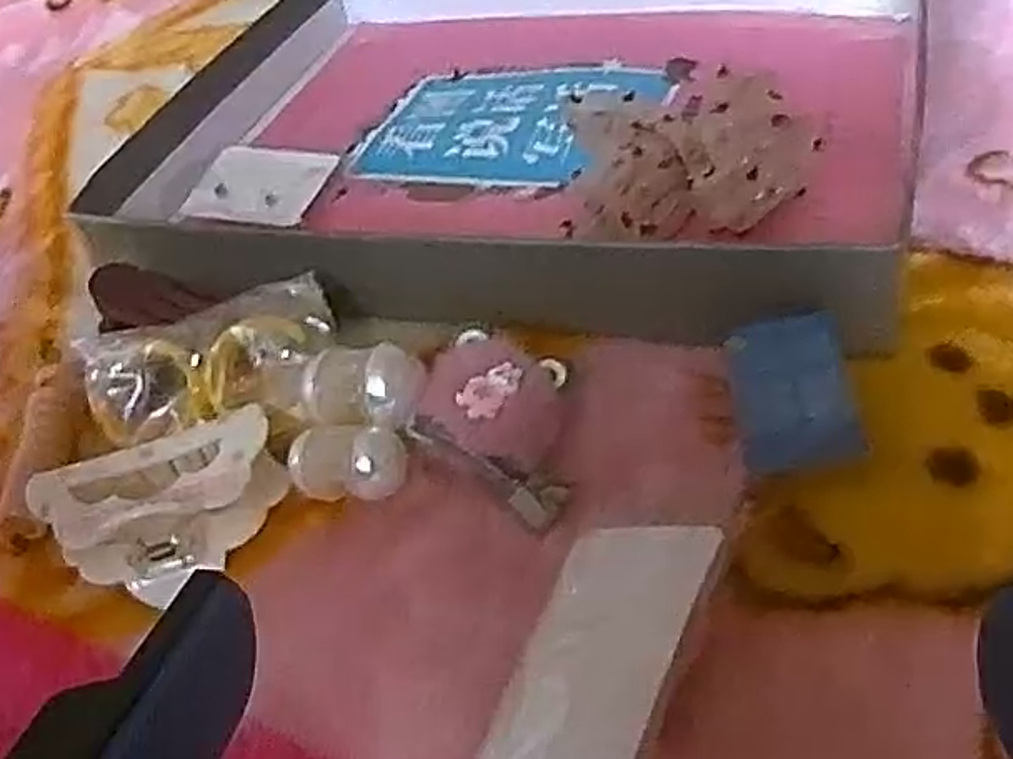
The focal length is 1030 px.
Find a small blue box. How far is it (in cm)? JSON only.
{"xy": [797, 400], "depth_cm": 25.1}
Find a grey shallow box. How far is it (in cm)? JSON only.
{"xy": [494, 267], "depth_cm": 30.3}
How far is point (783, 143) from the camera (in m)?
0.311
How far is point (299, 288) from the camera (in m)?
0.304
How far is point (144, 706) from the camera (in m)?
0.085
